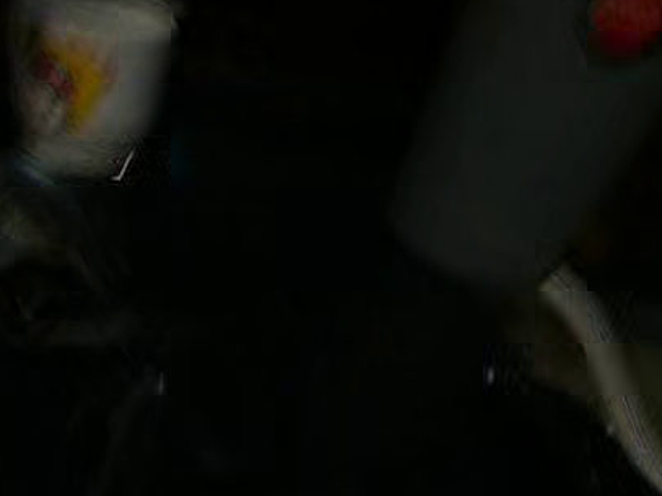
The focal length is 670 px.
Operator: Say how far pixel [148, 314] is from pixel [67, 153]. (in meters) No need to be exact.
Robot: Approximately 0.12 m.
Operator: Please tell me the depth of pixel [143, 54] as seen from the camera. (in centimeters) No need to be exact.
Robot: It's about 33 cm away.
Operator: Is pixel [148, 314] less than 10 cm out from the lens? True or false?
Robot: false
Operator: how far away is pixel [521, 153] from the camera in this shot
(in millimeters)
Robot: It's roughly 336 mm from the lens.
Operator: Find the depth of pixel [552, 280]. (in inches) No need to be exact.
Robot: Its depth is about 16 in.
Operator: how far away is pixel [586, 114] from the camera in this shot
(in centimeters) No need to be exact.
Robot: Depth: 32 cm.
